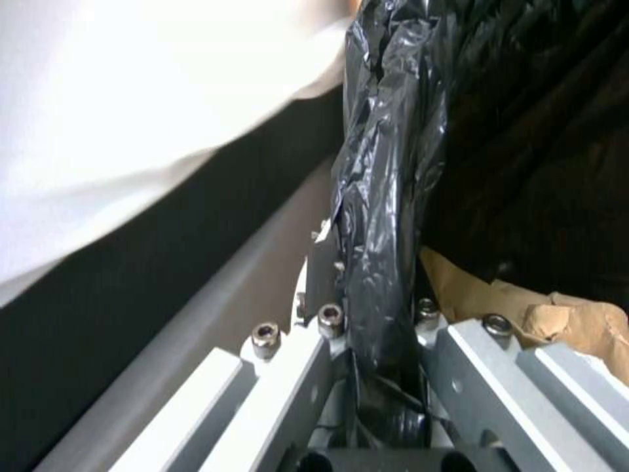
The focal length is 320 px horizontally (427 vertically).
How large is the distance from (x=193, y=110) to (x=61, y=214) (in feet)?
0.44

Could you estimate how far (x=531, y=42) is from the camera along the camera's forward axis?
0.493 ft

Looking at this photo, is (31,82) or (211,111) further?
(211,111)

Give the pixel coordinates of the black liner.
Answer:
[382,216]

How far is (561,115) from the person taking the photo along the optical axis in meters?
0.18

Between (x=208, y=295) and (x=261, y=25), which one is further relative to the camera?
(x=208, y=295)

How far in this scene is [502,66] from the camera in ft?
0.49

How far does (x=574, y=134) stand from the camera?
192 mm

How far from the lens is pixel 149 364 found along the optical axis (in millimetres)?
381

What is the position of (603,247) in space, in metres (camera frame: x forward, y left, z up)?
(0.214, -0.197, -0.005)

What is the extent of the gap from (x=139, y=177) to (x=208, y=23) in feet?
0.46

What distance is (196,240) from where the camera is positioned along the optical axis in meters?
0.40

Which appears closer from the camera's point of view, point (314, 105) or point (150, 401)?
point (150, 401)

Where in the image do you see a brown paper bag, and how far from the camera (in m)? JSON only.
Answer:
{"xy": [523, 308], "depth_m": 0.235}

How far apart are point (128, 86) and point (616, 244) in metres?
0.38

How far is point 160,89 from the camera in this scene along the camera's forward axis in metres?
0.30

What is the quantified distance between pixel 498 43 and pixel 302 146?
42.2 centimetres

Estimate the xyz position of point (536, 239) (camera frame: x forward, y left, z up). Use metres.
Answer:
(0.233, -0.164, -0.001)

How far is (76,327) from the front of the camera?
0.31 meters
